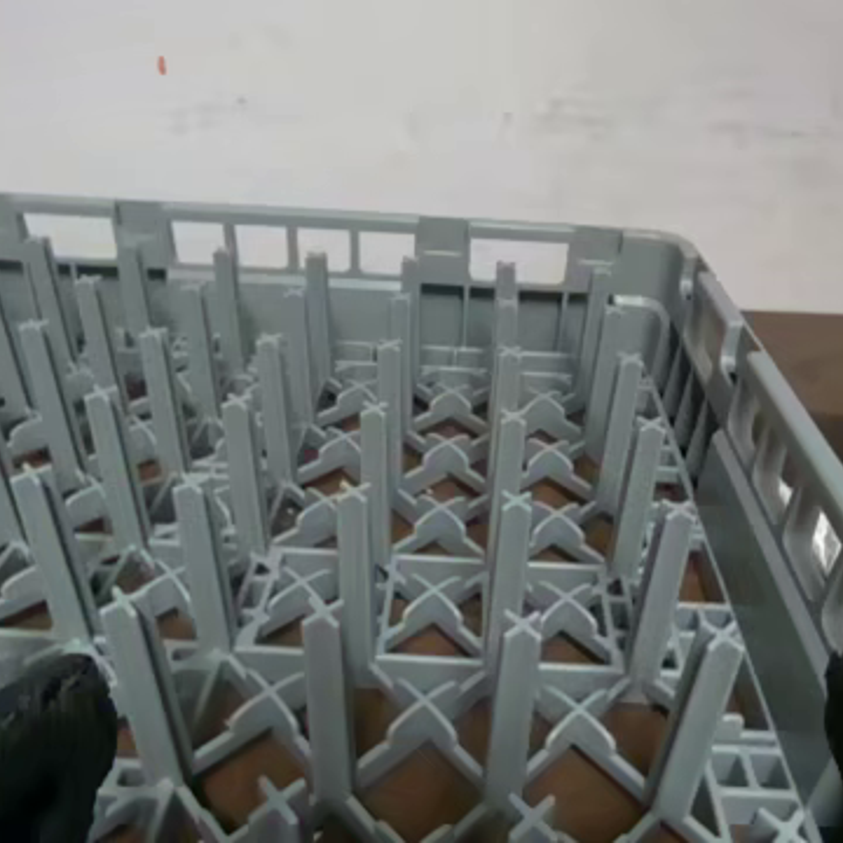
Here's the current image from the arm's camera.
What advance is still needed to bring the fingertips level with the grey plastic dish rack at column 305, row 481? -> 27 centimetres
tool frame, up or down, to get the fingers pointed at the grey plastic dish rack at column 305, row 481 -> Down
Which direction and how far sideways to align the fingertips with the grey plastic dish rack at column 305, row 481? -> Left 8 centimetres
